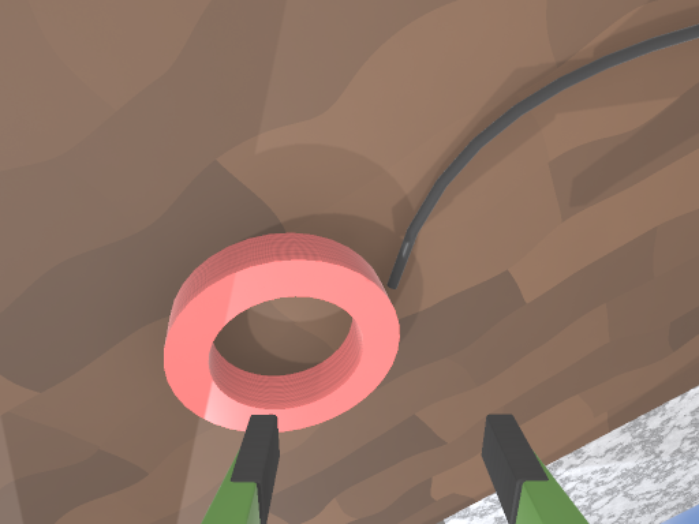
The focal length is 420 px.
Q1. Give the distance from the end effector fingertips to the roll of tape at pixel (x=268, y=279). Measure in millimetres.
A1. Roughly 79 mm.

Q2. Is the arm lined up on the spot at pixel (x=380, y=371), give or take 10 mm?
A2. no

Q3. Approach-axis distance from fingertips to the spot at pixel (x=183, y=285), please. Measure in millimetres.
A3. 70 mm along the approach axis.

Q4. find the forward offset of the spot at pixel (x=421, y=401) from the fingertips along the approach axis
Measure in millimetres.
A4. Approx. 131 mm.

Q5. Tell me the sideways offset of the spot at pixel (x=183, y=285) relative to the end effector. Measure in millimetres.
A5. From here, 88 mm left.

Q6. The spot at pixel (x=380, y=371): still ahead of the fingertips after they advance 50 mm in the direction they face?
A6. yes

